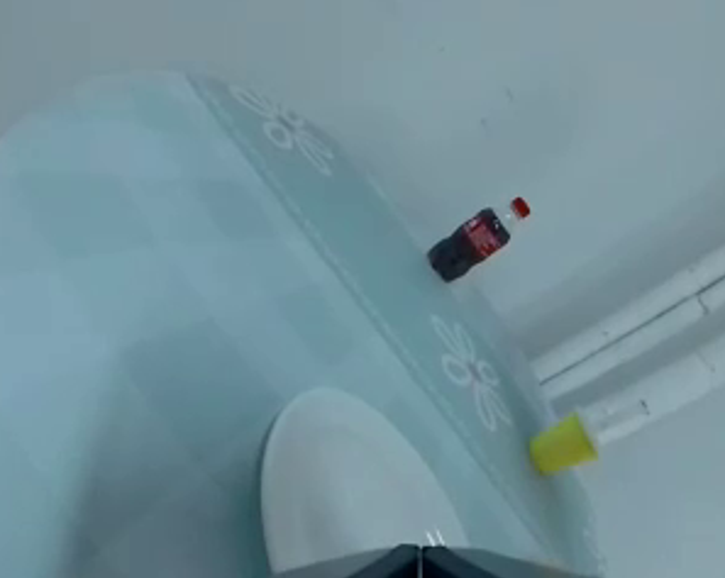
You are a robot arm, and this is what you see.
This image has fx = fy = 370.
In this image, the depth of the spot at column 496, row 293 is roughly 99 centimetres.
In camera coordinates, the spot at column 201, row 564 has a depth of 10 centimetres.
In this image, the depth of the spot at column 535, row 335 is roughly 97 centimetres.
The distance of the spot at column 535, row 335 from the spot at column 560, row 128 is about 55 centimetres.
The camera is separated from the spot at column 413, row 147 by 77 centimetres.
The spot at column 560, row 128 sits 74 centimetres from the camera.
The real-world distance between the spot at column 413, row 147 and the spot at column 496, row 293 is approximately 46 centimetres.
